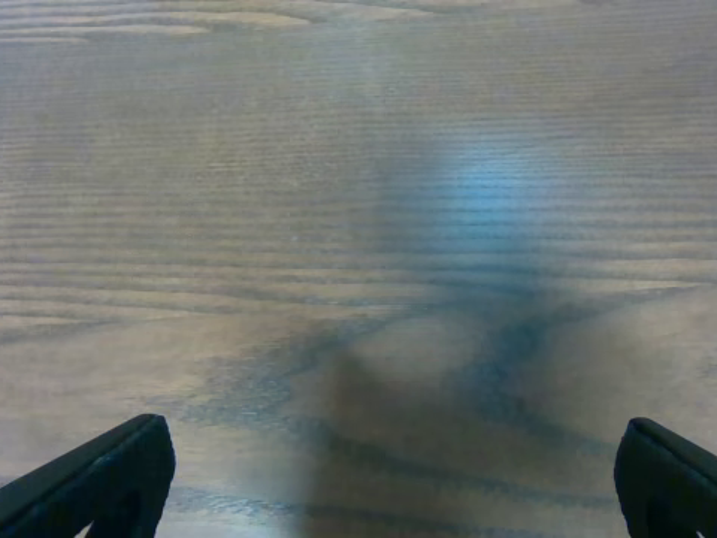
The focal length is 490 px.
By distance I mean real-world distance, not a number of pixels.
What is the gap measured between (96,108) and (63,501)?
26.7 cm

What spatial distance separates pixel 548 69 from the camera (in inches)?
10.12

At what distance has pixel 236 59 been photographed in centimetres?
28.5

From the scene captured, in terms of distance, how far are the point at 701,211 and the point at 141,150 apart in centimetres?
28.0

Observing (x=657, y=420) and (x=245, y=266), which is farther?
(x=245, y=266)

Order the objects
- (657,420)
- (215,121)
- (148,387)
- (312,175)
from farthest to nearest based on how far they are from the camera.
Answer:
(215,121), (312,175), (148,387), (657,420)

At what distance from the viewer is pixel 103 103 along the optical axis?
28.1 cm

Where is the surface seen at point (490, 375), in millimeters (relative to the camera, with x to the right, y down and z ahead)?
(54, 43, 194)

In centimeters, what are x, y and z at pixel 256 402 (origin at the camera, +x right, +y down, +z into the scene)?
(-4.1, 5.5, 20.1)

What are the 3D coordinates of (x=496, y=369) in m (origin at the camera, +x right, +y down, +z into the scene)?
(0.056, 0.041, 0.194)

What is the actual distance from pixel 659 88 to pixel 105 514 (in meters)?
0.290

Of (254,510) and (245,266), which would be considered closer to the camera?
(254,510)

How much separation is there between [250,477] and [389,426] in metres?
0.057

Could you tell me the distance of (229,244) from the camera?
233mm

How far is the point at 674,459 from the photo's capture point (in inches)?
2.90

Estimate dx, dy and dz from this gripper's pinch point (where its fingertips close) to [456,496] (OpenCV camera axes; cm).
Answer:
(3.1, 5.1, 8.2)

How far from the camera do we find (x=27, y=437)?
0.206 meters

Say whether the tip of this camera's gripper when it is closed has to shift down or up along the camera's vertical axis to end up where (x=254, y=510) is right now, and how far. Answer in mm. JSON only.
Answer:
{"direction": "down", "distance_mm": 57}

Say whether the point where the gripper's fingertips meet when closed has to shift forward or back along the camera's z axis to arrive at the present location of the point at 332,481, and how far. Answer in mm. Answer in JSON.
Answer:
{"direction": "forward", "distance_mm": 90}

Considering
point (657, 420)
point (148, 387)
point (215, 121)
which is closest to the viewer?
point (657, 420)

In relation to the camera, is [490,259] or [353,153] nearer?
[490,259]

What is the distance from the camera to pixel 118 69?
292 mm

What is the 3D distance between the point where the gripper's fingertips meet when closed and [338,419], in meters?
0.103

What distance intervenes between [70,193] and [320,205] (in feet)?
0.429

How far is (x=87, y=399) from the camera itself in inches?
8.25

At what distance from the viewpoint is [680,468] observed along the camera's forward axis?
72 mm

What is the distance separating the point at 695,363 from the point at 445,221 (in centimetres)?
11.9
